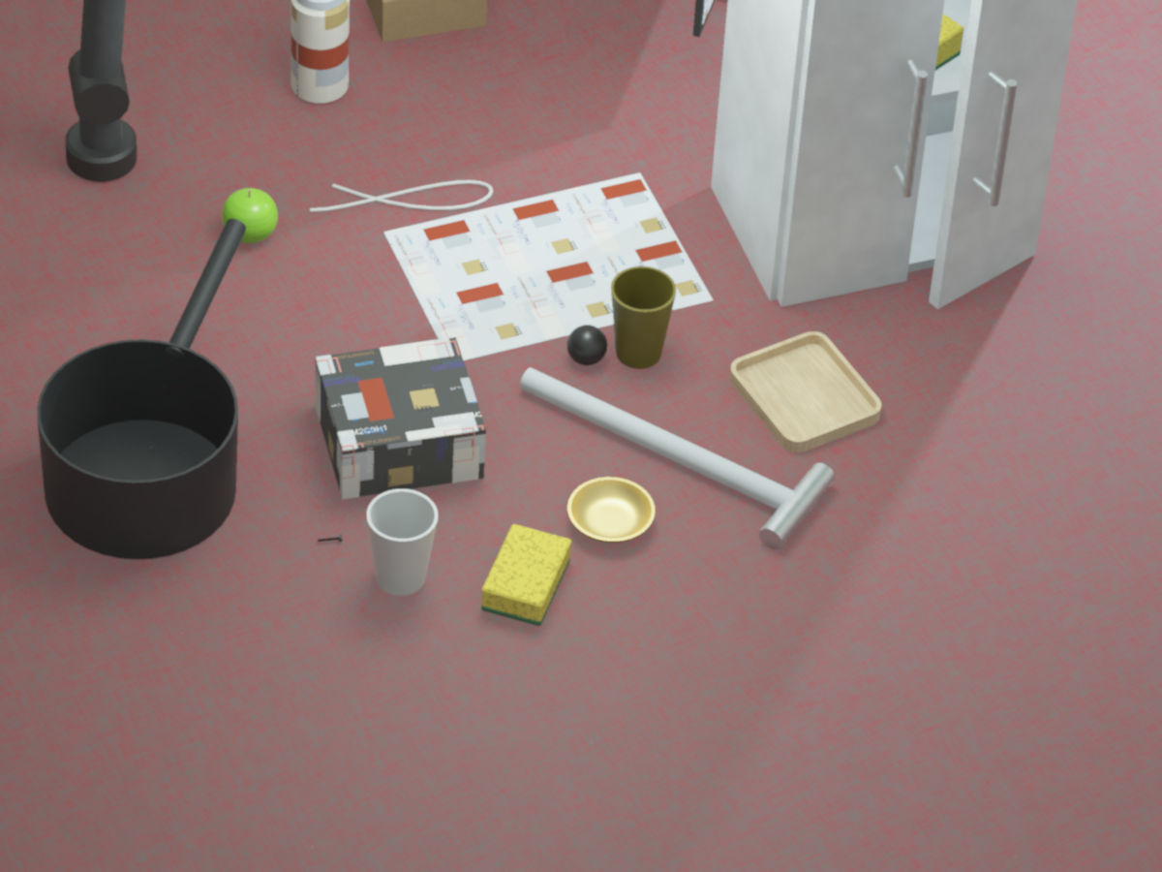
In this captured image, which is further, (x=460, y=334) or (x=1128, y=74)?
(x=1128, y=74)

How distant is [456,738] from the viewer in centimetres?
440.1

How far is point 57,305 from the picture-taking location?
15.714ft

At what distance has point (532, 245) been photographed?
4.886 m

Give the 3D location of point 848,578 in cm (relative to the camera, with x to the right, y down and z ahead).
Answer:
(26.9, 14.4, 457.1)

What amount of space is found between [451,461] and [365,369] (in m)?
0.132

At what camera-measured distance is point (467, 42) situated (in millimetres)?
5113

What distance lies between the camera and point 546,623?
4.510 meters

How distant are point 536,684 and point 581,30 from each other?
0.979 m

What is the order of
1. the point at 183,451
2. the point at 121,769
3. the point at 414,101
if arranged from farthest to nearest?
1. the point at 414,101
2. the point at 183,451
3. the point at 121,769

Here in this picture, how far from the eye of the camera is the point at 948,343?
4812mm

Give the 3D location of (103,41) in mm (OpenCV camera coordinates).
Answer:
(-505, -417, 4798)

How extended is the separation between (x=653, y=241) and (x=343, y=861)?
0.915 meters

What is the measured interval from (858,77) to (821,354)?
323 millimetres

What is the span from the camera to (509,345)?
188.16 inches

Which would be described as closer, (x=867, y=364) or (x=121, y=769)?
(x=121, y=769)

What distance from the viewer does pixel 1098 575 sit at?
459.0 cm
